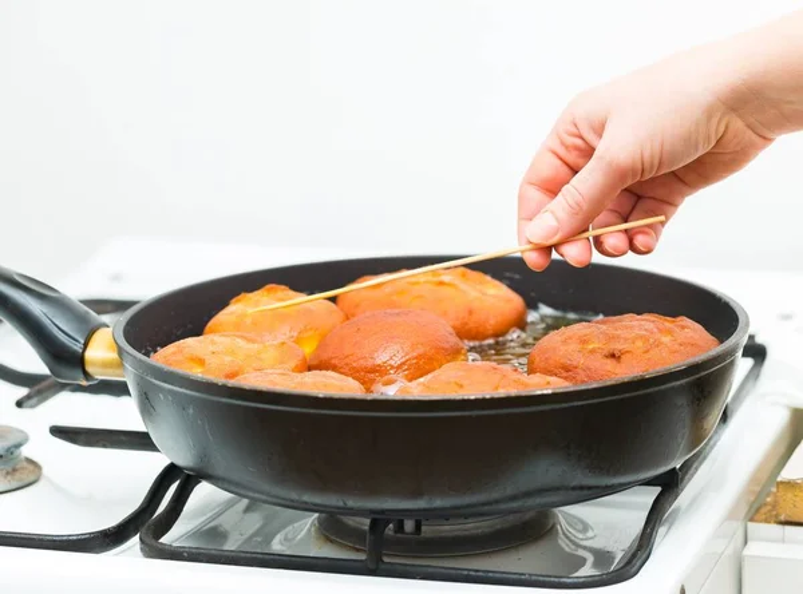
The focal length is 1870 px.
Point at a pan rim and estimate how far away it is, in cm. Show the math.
Pixel: (428, 404)
Edge pixels: (129, 367), (744, 340)
Size in pixels = sqrt((744 - 129)**2 + (367 - 340)**2) = 616 px
Actual size ~ 24.5 cm
Depth = focal length * actual size / size in pixels = 1870 * 24.5 / 616 = 74.4 cm
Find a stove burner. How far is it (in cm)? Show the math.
Pixel: (442, 534)
Edge pixels: (324, 534), (552, 526)
Size in pixels = sqrt((552 - 324)**2 + (534 - 526)**2) = 228 px
Actual size ~ 10.1 cm
Depth = focal length * actual size / size in pixels = 1870 * 10.1 / 228 = 82.8 cm
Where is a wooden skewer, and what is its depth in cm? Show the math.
Pixel: (454, 264)
Edge pixels: (249, 312), (663, 216)
Size in pixels = sqrt((663 - 249)**2 + (312 - 216)**2) = 425 px
Actual size ~ 20.1 cm
Depth = focal length * actual size / size in pixels = 1870 * 20.1 / 425 = 88.4 cm
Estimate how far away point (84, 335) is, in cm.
86.1
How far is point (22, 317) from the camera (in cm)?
86.7
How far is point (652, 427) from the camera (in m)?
0.768
